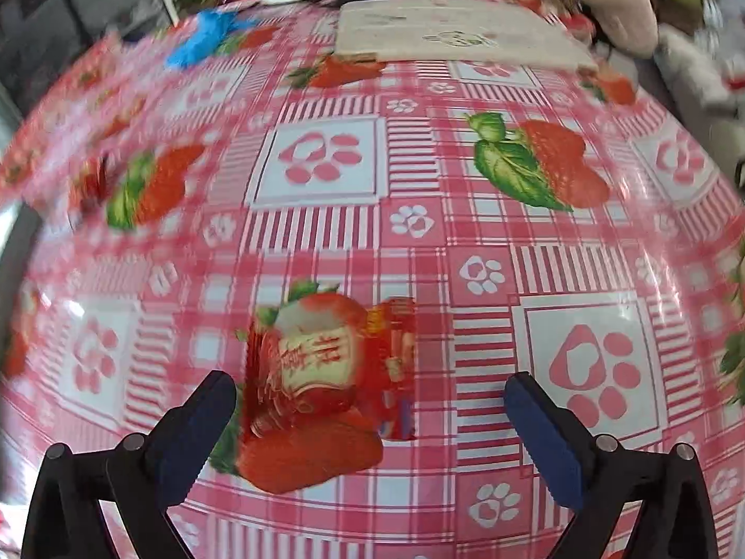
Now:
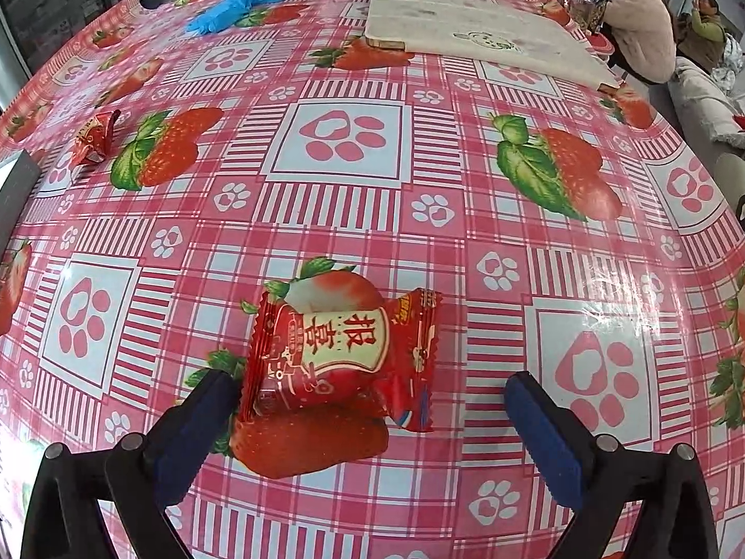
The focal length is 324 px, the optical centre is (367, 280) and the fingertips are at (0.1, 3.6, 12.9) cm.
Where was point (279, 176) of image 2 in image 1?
[262, 205]
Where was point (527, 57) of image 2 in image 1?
[500, 50]
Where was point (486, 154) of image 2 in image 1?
[463, 156]
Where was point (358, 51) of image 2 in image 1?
[332, 67]
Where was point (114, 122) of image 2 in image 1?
[104, 165]
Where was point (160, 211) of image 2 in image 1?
[154, 249]
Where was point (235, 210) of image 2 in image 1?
[223, 241]
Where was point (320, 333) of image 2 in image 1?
[293, 357]
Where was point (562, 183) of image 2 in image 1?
[544, 176]
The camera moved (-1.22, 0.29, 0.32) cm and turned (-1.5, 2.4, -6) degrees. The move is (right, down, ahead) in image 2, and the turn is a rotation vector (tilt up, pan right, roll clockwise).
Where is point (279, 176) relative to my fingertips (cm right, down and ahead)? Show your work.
Same point in image 1: (262, 205)
Lens distortion: small
With the camera's turn undone = (262, 205) rotated by (1.5, -2.4, 6) degrees = (255, 183)
Shift in x = 255 - 279 = -24 px
Pixels from centre = 255 - 367 = -112 px
Depth = (focal length * move right - pixels from centre * move ahead) / shift = (324 * (-1.22) - (-112) * 0.32) / (-24) = (-395.28 - (-35.84)) / (-24) = -359.44 / (-24) = 15.0 cm
Right of the camera ~ -4.3 cm
Down from the camera ~ -5.1 cm
From the fingertips = (right, down, depth) - fingertips = (-4.3, -5.1, 15.0) - (0.1, 3.6, 12.9) = (-4.4, -8.7, 2.1) cm
Would the fingertips close on that exact spot? no
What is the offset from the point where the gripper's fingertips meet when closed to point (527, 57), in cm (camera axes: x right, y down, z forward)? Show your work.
Same point in image 1: (500, 50)
Lens distortion: too large to triangulate
Estimated depth ~ 20.0 cm
Right of the camera ~ 13.5 cm
Down from the camera ~ -18.7 cm
From the fingertips = (right, down, depth) - fingertips = (13.5, -18.7, 20.0) - (0.1, 3.6, 12.9) = (13.4, -22.3, 7.1) cm
Would the fingertips close on that exact spot? no
